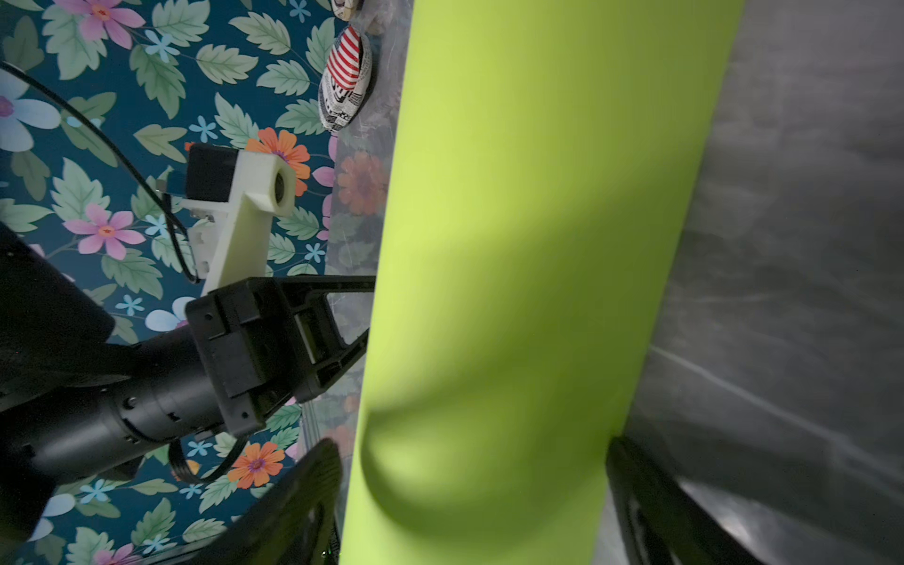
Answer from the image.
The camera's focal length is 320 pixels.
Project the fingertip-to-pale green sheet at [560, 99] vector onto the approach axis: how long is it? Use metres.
0.008 m
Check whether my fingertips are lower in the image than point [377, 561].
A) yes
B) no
B
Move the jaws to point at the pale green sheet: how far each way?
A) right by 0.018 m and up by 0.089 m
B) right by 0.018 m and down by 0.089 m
A
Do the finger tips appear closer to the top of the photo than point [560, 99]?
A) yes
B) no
B
